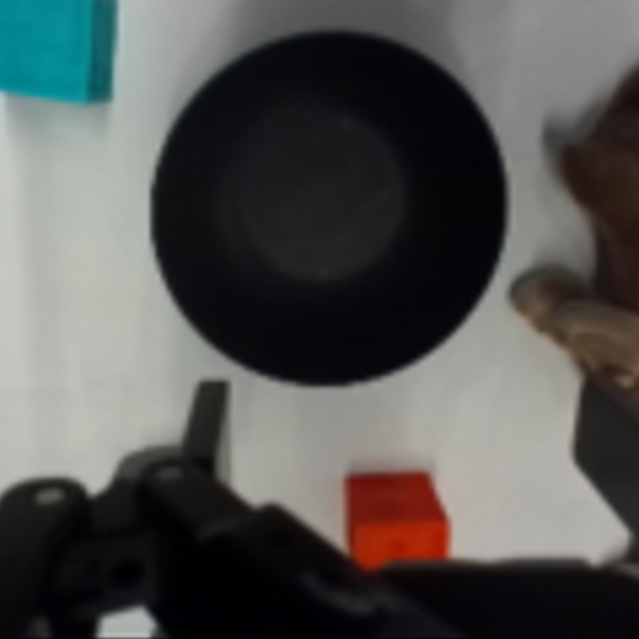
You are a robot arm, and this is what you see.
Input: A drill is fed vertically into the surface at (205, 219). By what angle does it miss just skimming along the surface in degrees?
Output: 34 degrees.
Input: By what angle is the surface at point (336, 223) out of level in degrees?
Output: 1 degree.
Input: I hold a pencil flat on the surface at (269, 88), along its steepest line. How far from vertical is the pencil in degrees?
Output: 22 degrees.
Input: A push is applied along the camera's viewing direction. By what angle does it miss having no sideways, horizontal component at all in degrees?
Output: 18 degrees.
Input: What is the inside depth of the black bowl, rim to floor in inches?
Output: 2.3in.
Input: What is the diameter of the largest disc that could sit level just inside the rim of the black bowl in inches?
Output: 6.6in.
